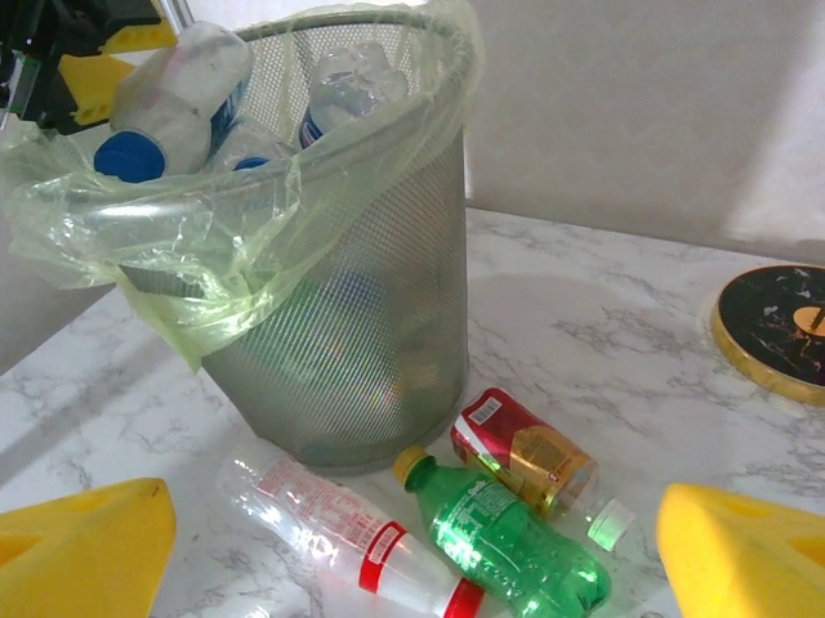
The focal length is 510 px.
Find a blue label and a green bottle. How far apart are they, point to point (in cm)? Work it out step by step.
Blue label: at (224, 116), depth ≈ 33.7 cm
Green bottle: at (531, 567), depth ≈ 29.8 cm
Gap in the image plane ≈ 34.3 cm
Depth gap = 33.7 − 29.8 = 3.9 cm
Total distance = √(gap in the image plane² + depth gap²) = √(34.3² + 3.9²) = 34.5 cm
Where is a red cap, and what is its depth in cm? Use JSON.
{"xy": [468, 592], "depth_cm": 31.7}
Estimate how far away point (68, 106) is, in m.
0.285
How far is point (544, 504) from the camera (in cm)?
33.3
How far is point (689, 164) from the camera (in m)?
0.527
